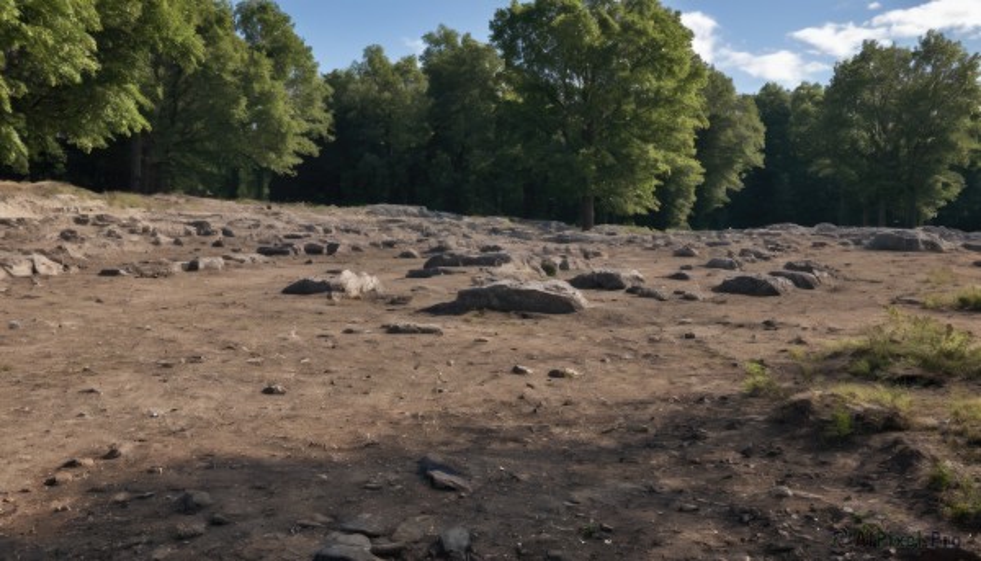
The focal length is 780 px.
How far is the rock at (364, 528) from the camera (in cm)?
371.9
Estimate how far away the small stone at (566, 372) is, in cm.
697.1
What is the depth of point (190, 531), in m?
3.682
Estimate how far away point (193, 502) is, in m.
3.986
